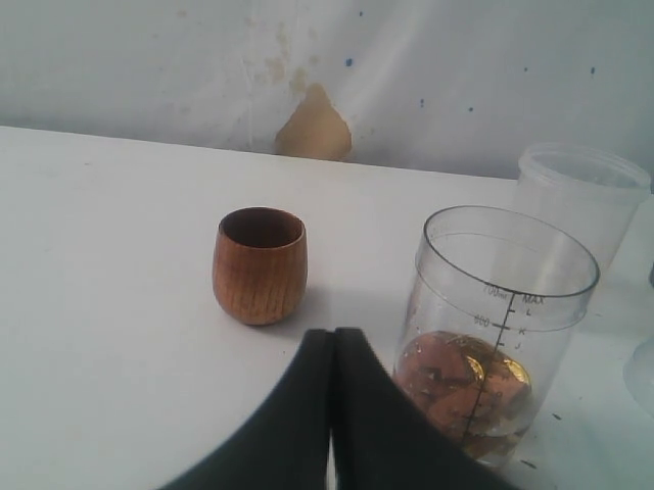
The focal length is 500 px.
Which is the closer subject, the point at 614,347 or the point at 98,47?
the point at 614,347

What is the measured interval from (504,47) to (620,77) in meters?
0.17

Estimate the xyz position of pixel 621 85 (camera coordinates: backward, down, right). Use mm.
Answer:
(-708, -192, 412)

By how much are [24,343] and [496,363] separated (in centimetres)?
30.4

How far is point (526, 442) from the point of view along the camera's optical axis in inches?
12.76

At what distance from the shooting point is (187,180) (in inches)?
24.42

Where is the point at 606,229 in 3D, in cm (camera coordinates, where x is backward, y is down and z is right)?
(-39.5, 0.5, 21.8)

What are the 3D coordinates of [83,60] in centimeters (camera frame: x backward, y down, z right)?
(-69.6, -22.2, -33.3)

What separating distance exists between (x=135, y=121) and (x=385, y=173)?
37.2cm

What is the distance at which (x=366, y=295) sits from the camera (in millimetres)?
445

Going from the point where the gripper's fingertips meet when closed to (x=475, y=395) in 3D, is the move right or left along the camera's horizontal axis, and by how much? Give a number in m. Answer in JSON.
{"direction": "right", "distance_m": 0.075}

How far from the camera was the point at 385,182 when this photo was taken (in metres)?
0.70

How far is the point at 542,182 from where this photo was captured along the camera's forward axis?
1.327 ft

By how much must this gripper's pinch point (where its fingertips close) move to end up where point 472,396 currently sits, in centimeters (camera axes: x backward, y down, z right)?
(-14.0, 5.7, 7.3)

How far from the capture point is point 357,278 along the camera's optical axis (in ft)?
1.54

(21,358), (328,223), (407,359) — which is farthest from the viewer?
(328,223)

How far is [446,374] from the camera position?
0.859 feet

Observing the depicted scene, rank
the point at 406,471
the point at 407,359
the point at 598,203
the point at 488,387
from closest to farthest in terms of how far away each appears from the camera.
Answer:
the point at 406,471 < the point at 488,387 < the point at 407,359 < the point at 598,203

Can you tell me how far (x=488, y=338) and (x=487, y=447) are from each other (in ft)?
0.25

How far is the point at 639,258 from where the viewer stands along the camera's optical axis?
582 mm

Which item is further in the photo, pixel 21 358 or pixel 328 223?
pixel 328 223

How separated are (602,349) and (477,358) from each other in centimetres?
23.4

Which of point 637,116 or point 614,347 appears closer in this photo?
point 614,347

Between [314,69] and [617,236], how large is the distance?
447 mm

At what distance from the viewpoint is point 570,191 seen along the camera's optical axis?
1.282 ft

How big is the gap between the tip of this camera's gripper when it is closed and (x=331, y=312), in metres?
0.30

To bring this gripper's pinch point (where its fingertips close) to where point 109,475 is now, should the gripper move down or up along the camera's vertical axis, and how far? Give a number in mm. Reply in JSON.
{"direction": "down", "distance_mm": 102}
